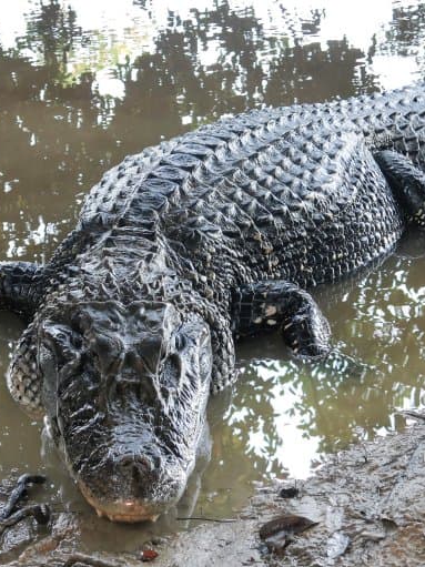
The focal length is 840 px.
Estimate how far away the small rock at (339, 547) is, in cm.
271.4
